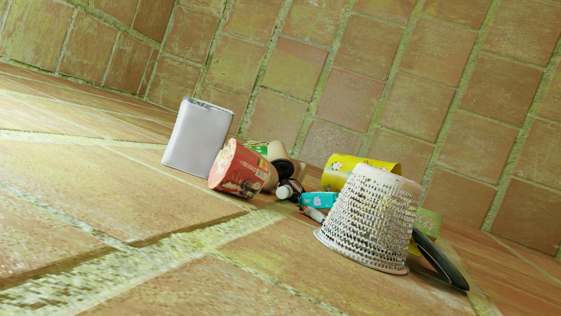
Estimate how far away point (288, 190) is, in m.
1.206
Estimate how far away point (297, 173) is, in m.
1.357
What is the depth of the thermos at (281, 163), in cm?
134.1
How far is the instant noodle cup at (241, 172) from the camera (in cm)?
101.2
